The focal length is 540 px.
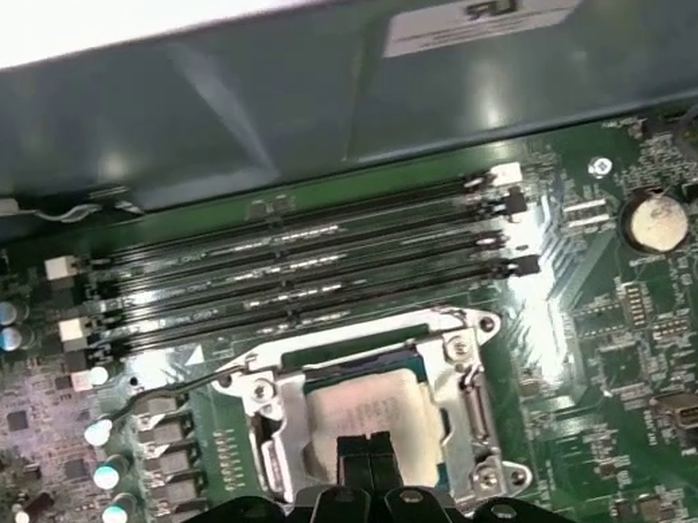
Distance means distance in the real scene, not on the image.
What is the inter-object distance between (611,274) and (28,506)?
21.7 centimetres

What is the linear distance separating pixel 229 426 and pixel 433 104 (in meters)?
0.13

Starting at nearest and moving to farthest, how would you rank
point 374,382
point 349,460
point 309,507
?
point 309,507 → point 349,460 → point 374,382

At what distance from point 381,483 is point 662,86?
143 millimetres

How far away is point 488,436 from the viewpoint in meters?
0.19

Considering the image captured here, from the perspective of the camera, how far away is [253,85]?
90mm

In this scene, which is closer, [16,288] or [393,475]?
[393,475]

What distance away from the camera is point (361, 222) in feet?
0.61

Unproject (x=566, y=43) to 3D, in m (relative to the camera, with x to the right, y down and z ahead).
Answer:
(0.041, -0.041, 0.099)

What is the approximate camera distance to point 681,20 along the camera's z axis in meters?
0.10

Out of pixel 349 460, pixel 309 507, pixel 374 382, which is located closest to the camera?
pixel 309 507

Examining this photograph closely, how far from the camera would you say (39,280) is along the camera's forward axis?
184 millimetres

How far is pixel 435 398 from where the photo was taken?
0.602ft

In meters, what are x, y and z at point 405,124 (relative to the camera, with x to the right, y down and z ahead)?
(0.015, -0.037, 0.143)

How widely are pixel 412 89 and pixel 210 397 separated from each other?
0.13m

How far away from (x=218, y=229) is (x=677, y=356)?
0.17 meters

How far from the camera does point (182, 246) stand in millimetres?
184

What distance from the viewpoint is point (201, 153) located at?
0.434 feet

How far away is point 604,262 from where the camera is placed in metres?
0.19

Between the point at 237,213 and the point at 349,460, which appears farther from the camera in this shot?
the point at 237,213

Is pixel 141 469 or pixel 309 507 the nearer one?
pixel 309 507

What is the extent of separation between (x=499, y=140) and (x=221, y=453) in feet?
0.48

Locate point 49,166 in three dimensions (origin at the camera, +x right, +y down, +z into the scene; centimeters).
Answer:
(-6.8, -2.1, 11.7)
